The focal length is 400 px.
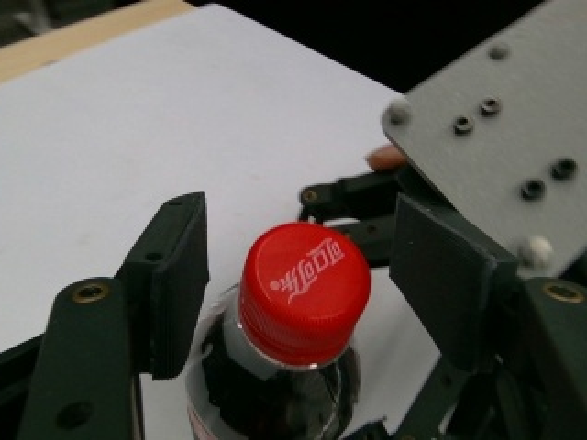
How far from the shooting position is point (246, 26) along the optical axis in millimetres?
540

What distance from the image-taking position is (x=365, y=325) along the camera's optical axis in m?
0.297

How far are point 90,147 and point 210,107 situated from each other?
12.9 cm

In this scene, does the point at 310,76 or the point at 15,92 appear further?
the point at 310,76

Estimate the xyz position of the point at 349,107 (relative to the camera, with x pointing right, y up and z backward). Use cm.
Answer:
(6.4, 13.1, -46.6)

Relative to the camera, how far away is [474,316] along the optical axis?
77mm

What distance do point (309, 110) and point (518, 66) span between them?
350 mm

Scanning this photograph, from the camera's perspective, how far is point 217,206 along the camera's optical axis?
1.116 feet

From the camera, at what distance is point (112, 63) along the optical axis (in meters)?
0.437

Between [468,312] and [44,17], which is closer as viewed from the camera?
[468,312]

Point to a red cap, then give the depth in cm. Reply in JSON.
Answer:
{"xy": [303, 290], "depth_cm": 8.7}

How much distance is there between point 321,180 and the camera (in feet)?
1.256

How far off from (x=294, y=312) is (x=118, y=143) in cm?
33.5

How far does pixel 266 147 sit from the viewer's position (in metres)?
0.398

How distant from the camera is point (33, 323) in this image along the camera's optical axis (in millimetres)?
251

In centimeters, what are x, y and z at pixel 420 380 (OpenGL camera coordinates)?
(8.8, -11.1, -27.8)

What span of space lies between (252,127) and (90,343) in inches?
14.68

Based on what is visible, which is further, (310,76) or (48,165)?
(310,76)
